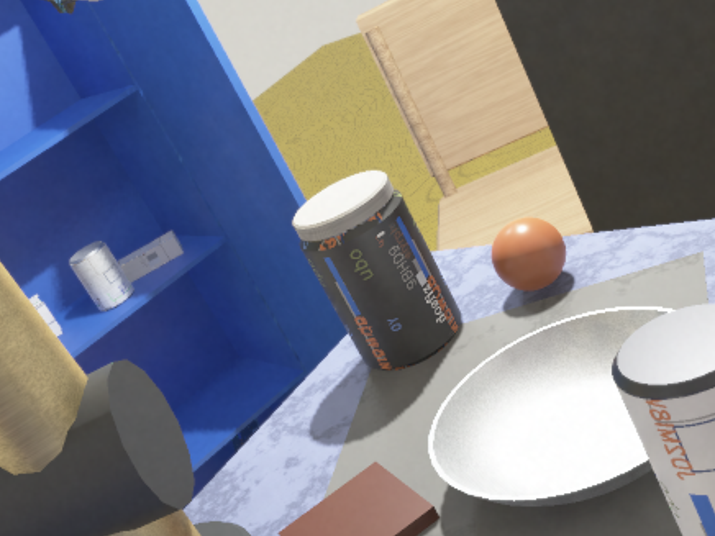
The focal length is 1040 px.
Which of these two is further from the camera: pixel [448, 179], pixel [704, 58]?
pixel [448, 179]
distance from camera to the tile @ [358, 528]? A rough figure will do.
65 cm
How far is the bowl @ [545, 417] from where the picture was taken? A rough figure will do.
67 cm
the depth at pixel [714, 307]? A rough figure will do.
48 cm
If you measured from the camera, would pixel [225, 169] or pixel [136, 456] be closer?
pixel [136, 456]
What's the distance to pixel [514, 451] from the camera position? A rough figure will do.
66 cm
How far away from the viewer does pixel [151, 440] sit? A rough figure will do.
60 cm
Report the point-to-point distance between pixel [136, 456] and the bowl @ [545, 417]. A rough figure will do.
27 cm
